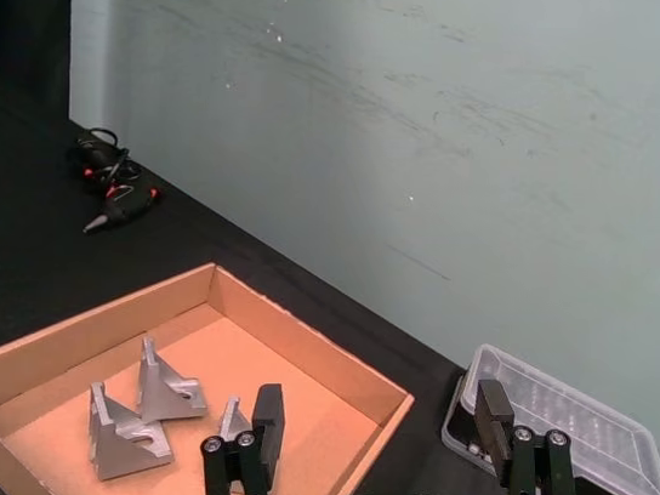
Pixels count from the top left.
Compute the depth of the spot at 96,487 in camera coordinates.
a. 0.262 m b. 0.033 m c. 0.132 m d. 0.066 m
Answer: a
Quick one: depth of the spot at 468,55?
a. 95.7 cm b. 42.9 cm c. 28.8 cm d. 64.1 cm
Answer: d
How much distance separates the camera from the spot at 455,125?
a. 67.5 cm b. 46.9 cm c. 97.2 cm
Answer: a
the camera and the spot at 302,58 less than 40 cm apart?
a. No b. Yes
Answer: a
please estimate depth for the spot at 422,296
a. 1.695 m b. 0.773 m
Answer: b
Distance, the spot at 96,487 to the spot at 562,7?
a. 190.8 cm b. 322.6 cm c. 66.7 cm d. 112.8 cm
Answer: c
